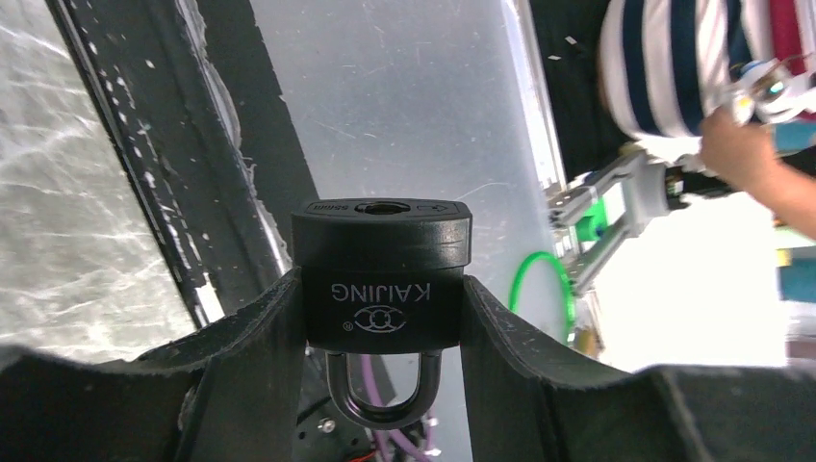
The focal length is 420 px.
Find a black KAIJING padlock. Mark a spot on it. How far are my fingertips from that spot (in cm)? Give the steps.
Where the fingertips would meet: pixel (389, 282), depth ≈ 14.9 cm
Black KAIJING padlock: pixel (381, 250), depth ≈ 12.4 cm
Ahead = object depth - fingertip depth = 12.4 - 14.9 = -2.5 cm
Right of the fingertips ≈ -0.1 cm
Down from the fingertips ≈ -1.2 cm
Total distance = √(ahead² + right² + down²) = √((-2.5)² + (-0.1)² + (-1.2)²) = 2.8 cm
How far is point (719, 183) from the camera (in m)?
0.776
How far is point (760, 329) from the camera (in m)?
2.142
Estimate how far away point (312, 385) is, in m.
0.347
